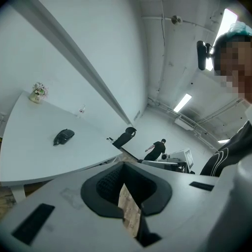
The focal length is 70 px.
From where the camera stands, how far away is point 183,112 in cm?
305.7

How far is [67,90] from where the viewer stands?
30.69 inches

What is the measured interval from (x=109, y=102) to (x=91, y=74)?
75.7 centimetres

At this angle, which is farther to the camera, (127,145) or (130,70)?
(127,145)

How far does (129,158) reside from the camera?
124.34 inches

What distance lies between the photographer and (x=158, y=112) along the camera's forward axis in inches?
155.41

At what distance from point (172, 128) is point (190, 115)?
3.596 feet

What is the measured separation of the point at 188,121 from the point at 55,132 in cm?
412.7

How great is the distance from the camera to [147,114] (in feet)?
13.30

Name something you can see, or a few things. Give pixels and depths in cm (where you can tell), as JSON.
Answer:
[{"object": "handset", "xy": [64, 137], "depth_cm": 33.1}, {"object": "small flower pot", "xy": [38, 92]}, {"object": "clear glass", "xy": [81, 109]}, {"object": "person", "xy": [157, 147]}]

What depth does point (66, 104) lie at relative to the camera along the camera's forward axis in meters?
0.87

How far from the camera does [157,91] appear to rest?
2.52 metres

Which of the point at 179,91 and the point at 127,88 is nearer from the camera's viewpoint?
the point at 127,88

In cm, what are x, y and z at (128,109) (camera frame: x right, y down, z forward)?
(9.0, -53.6, 237.4)

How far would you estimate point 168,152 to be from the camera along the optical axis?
3.29 metres

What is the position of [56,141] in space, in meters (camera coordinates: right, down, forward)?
(-0.358, 0.080, 0.294)

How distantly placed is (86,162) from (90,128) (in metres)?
0.74

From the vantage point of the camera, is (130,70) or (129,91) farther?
(129,91)
